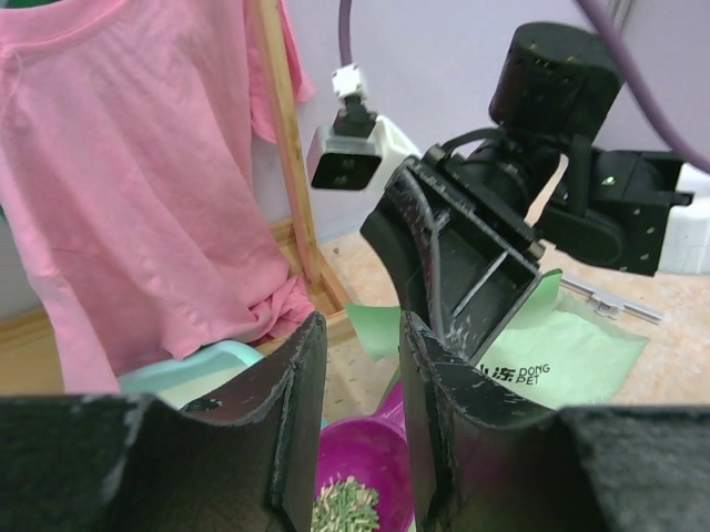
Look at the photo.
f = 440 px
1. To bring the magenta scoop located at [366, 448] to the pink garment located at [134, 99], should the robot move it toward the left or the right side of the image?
Left.
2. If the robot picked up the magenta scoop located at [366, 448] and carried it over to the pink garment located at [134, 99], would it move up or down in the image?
Up.
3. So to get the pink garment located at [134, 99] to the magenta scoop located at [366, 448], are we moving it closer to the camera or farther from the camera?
Closer.
